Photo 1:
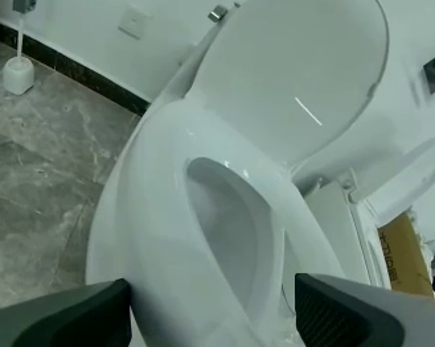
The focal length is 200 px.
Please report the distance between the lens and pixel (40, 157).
50.4cm.

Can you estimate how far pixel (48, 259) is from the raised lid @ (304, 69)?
75.6cm.

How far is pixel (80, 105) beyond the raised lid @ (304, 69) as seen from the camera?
31.6cm.

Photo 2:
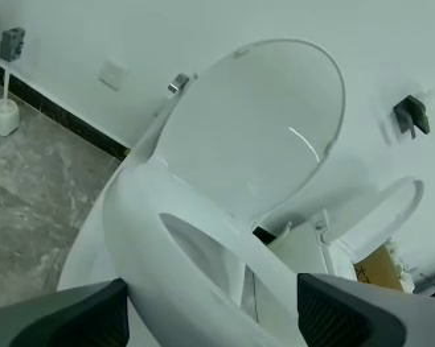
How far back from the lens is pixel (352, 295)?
6.7cm.

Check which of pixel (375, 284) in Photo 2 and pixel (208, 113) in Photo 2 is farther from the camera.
Pixel (375, 284) in Photo 2.

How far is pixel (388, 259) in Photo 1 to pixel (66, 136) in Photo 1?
180.9cm.

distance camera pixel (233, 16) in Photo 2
52.1cm.

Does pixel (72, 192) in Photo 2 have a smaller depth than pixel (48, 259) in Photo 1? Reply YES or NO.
NO.

